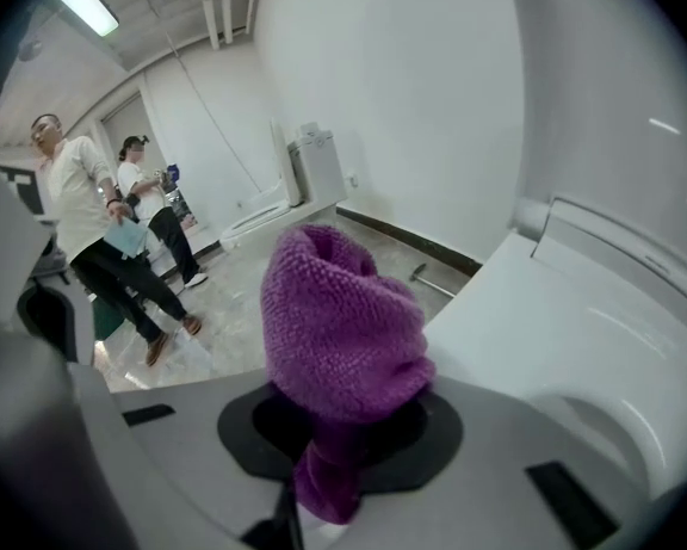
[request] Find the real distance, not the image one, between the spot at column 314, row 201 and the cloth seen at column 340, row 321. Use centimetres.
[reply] 82.9 centimetres.
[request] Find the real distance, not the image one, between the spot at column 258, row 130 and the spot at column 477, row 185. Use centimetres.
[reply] 263.0 centimetres.
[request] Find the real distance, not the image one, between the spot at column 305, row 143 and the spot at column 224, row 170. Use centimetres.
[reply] 206.7 centimetres.
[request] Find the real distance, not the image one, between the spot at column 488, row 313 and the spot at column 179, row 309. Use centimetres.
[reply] 149.6 centimetres.
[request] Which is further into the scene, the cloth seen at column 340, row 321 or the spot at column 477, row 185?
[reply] The spot at column 477, row 185.
